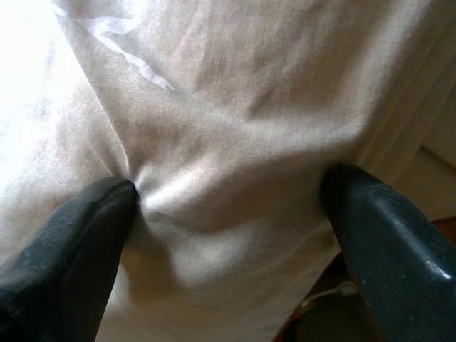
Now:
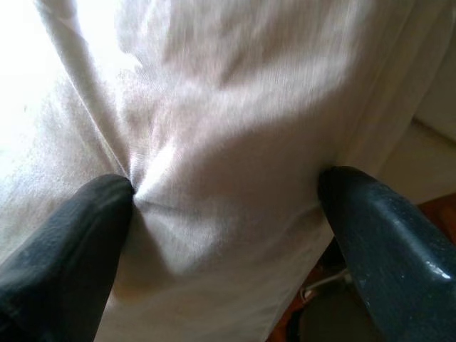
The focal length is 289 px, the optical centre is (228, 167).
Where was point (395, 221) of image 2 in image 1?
on the gripper
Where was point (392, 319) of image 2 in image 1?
on the gripper
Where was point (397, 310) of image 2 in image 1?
on the gripper
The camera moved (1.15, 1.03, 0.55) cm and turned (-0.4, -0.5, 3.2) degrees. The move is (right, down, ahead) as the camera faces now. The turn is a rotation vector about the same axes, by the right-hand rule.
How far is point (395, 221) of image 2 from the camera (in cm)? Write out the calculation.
Match in image 1: it moves with the camera, so can't triangulate
Depth: about 6.5 cm
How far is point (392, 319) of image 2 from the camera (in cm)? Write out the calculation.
Match in image 1: it moves with the camera, so can't triangulate
Depth: about 6.4 cm
